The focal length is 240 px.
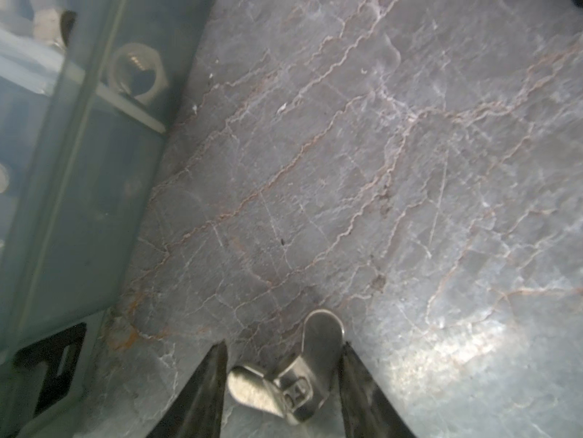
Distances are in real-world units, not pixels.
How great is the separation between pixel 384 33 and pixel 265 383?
0.141 m

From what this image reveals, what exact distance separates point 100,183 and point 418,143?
12.0 centimetres

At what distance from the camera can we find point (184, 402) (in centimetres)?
6.4

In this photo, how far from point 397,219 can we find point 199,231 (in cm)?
8.5

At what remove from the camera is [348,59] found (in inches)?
4.12

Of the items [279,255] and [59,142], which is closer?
[59,142]

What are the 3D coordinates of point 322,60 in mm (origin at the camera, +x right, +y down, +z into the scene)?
(13, -64, 106)

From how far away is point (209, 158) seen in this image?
109 millimetres

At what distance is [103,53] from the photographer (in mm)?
68

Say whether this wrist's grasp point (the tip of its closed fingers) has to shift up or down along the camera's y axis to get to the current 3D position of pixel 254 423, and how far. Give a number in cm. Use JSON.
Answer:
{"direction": "down", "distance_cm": 3.1}

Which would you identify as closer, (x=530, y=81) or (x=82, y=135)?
(x=82, y=135)

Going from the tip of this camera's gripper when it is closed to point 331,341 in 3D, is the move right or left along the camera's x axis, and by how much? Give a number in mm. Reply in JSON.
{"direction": "right", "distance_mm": 19}

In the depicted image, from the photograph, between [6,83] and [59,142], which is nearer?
[59,142]

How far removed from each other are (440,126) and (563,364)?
93 mm

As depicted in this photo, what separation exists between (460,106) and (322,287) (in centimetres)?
8.7

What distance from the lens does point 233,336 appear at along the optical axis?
106 millimetres

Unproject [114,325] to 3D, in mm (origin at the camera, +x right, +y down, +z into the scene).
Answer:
(-83, 46, 111)

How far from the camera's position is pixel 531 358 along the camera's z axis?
0.094 metres

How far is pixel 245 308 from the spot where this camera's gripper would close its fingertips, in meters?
0.023

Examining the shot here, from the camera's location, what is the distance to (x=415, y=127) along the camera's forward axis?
0.101 m

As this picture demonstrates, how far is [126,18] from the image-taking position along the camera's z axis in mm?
72

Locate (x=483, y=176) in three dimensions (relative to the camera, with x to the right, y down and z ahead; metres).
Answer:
(0.074, -0.016, 0.098)

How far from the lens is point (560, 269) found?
94 mm

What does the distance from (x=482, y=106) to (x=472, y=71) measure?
0.014m

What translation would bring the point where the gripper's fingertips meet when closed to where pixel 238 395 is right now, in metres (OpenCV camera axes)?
(-0.017, 0.017, 0.004)
